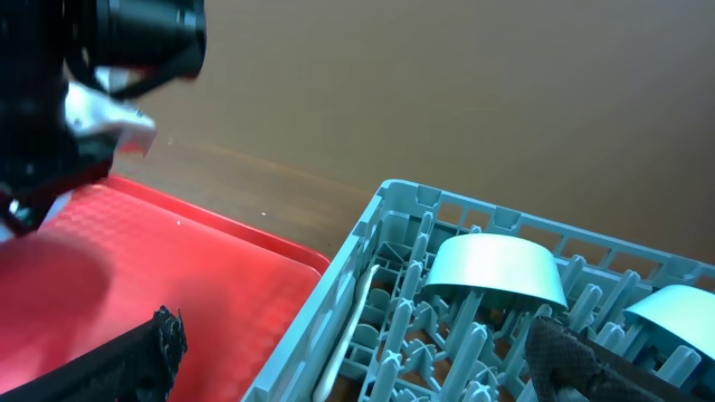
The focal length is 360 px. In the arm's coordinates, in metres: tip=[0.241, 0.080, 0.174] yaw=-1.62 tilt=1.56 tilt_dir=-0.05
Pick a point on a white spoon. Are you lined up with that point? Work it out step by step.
White spoon: pixel (352, 325)
Where the gripper would land if lowered straight down: below the image
Error right in the image: about 0.023 m
Error up in the image: about 0.153 m
Image right, in the arm's axes = (cos(yaw), sin(yaw)) = (cos(-1.62), sin(-1.62)) = (-0.049, -0.999)
Image up, in the arm's axes = (-sin(yaw), cos(yaw)) = (0.999, -0.049)
Move = error right * image right + error up * image up = 0.023 * (-0.049, -0.999) + 0.153 * (0.999, -0.049) = (0.152, -0.030) m
New position = tip + move = (0.241, 0.080) + (0.152, -0.030) = (0.393, 0.050) m
Distance to move = sqrt(0.152^2 + (-0.030)^2) = 0.155 m
Lined up (within 0.02 m)? 0.155 >= 0.02, so no
